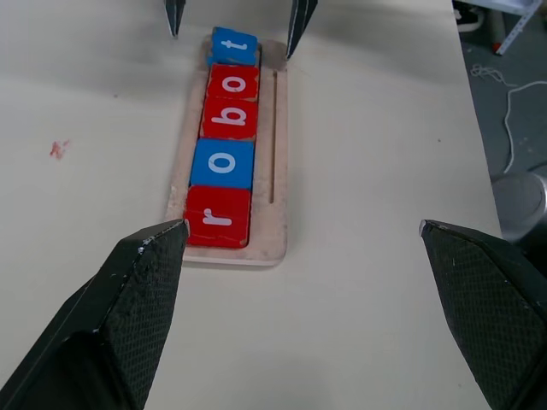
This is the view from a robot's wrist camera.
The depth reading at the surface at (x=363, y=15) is 0.270 m.
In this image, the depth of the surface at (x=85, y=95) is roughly 0.187 m.
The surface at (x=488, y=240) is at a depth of 0.076 m.
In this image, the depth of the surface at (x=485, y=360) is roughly 0.072 m.
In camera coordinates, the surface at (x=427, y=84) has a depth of 0.240 m.
